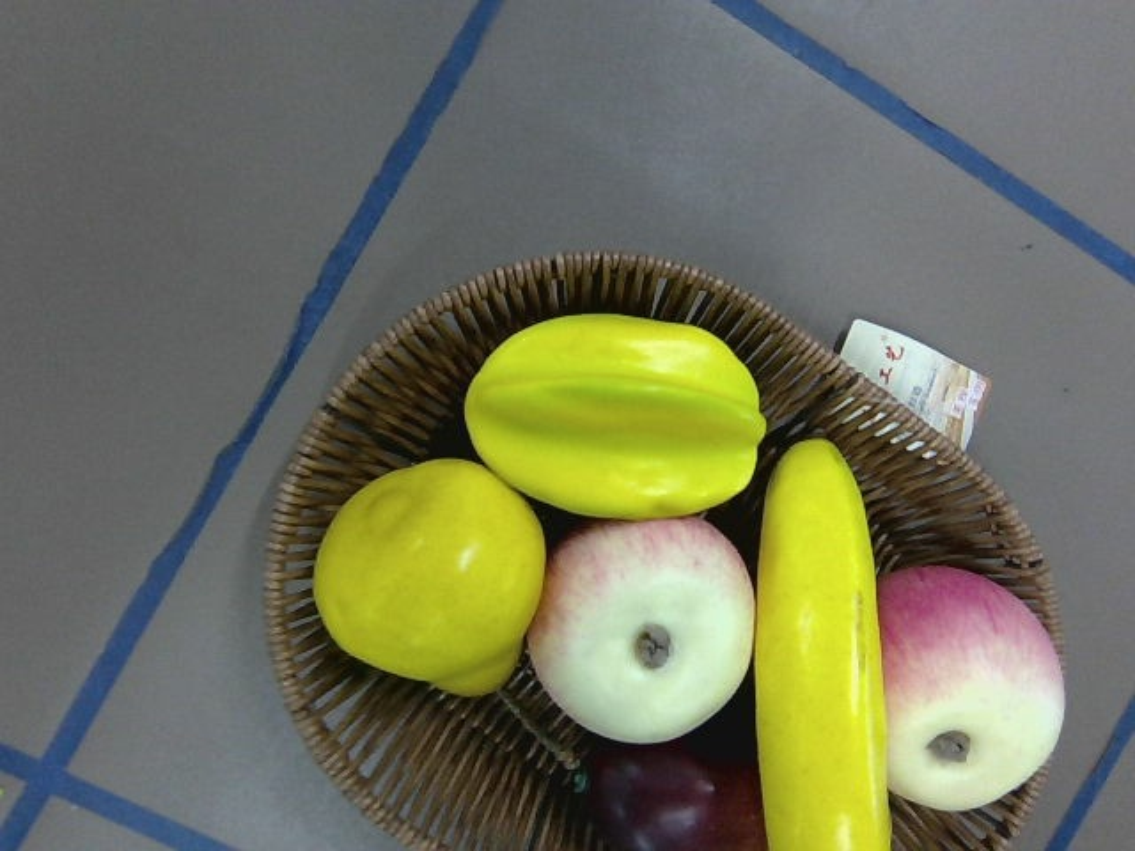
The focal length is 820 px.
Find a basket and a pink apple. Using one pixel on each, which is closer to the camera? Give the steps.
Basket: at (451, 772), depth: about 31.2 cm
Pink apple: at (970, 663), depth: about 27.1 cm
Compare the depths: 27.1 < 31.2
Closer: pink apple
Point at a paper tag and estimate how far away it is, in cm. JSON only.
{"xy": [944, 390], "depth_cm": 34.5}
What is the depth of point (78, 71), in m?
0.302
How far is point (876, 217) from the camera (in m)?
0.342
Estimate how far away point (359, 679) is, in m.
0.301
